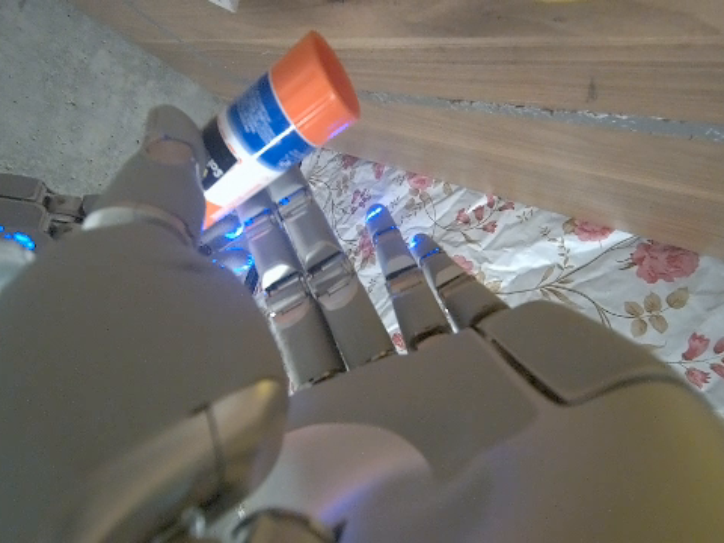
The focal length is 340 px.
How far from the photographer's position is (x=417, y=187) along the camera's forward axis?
2.048 ft

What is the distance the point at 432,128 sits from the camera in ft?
1.255

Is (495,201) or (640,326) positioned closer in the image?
(640,326)

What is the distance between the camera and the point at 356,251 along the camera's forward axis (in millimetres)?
691

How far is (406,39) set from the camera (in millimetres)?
247

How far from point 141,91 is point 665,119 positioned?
0.807m

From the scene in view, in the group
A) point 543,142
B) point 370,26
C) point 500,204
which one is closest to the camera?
point 370,26

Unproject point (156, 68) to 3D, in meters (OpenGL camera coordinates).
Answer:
(-0.402, 0.364, -0.677)

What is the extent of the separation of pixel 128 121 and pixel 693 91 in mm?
824

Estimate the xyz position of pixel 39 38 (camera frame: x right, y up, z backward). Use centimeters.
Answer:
(-52.6, 34.9, -57.1)

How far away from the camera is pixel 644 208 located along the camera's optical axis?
13.17 inches

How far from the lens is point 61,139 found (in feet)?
2.048

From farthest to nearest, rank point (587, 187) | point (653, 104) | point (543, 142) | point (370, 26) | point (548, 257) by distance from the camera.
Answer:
point (548, 257)
point (587, 187)
point (543, 142)
point (370, 26)
point (653, 104)

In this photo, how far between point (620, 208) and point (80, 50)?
0.856 m

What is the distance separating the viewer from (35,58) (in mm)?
574

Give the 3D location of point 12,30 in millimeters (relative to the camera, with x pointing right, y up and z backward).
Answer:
(-548, 346, -550)

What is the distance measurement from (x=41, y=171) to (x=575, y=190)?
852 millimetres

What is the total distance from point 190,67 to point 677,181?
71.1 centimetres

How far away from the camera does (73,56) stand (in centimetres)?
60.0

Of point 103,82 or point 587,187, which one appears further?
point 103,82

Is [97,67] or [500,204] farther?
[97,67]

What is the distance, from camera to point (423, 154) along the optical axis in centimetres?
49.1

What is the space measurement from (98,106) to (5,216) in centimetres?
60.6
